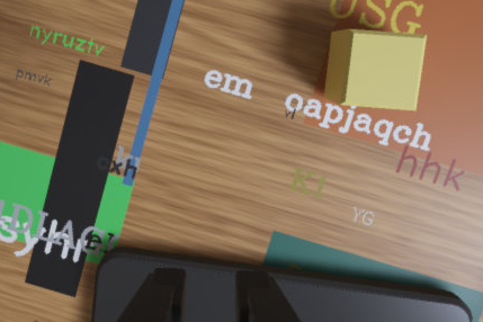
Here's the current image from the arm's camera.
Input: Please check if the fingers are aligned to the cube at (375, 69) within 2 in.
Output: No.
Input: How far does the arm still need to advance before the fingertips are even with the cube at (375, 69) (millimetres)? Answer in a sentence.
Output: For the fingertips to be even with the cube at (375, 69), the arm must advance 46 mm.
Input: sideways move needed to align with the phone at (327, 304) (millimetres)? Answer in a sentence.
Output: The side-to-side move that centers the gripper on the phone at (327, 304) is 42 mm right.
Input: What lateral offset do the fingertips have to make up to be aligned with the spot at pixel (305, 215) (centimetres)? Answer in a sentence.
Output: Taken left-right from the claw, the spot at pixel (305, 215) is located 3.5 cm right.
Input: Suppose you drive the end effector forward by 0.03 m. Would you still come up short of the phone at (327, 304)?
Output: Yes.
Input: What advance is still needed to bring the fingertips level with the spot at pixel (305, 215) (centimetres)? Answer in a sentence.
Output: The fingertips would come level with the spot at pixel (305, 215) after a forward move of 7.0 cm.
